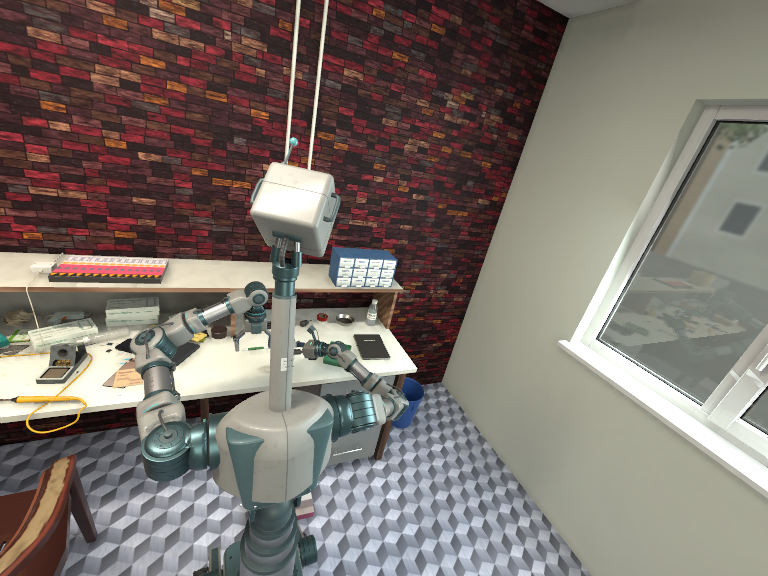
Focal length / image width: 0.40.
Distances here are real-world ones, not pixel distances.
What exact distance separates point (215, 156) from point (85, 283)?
0.710 metres

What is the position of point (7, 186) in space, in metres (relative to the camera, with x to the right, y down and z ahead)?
(-1.413, -0.381, 1.234)

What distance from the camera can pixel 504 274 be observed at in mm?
2191

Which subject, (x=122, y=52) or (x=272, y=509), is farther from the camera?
(x=122, y=52)

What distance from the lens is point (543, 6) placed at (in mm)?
1706

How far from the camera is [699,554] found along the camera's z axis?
4.218 ft

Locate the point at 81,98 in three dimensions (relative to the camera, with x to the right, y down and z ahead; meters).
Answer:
(-1.109, -0.695, 1.205)

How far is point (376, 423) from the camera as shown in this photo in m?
0.978

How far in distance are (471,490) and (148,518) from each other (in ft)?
5.459

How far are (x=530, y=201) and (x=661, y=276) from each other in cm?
181.2

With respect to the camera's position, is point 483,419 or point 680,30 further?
point 483,419

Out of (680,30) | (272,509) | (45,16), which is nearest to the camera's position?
(272,509)

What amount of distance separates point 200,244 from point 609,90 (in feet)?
6.952

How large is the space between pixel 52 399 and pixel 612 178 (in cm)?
241.5

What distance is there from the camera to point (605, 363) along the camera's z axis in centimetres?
164.6

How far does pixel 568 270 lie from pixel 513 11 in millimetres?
1352

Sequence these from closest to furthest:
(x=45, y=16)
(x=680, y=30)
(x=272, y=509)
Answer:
(x=272, y=509) → (x=45, y=16) → (x=680, y=30)

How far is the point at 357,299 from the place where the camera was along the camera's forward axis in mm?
2087

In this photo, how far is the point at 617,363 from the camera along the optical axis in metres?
1.637

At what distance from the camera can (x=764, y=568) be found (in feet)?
3.712

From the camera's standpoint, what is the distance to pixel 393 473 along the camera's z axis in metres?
1.950

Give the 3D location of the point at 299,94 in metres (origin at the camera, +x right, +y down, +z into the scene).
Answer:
(-0.376, -0.862, 1.463)

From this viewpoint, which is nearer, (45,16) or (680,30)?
(45,16)
